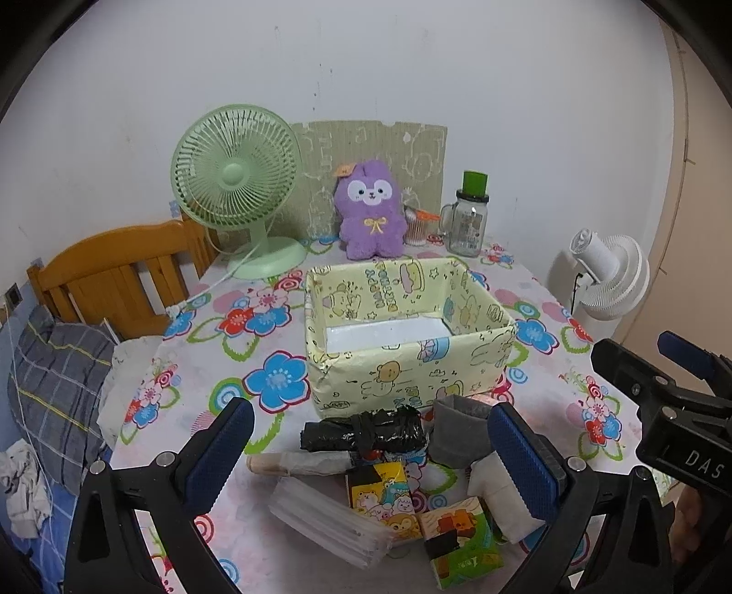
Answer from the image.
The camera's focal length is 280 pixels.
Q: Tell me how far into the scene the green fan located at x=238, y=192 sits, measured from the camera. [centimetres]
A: 36.8 centimetres
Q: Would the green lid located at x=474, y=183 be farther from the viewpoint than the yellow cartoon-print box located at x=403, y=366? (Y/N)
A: Y
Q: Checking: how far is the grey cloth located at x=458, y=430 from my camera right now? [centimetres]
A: 21.7 centimetres
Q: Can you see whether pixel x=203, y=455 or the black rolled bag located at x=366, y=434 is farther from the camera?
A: The black rolled bag located at x=366, y=434
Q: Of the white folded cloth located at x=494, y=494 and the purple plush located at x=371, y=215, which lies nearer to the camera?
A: The white folded cloth
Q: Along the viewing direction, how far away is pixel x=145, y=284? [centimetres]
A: 63.9 centimetres
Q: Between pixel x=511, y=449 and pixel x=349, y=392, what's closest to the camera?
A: Pixel x=511, y=449
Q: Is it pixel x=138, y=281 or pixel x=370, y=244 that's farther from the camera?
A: Pixel x=138, y=281
